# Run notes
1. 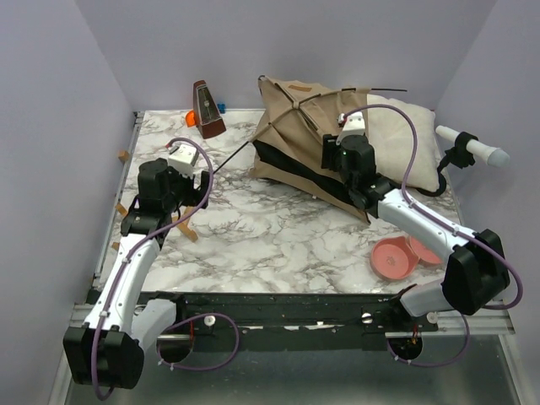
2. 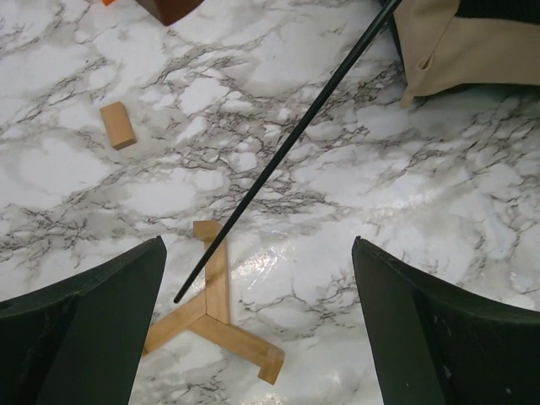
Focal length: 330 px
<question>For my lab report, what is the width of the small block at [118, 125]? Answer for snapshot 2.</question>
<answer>2.9 centimeters</answer>
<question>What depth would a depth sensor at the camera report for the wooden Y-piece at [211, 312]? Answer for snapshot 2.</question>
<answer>31.1 centimeters</answer>
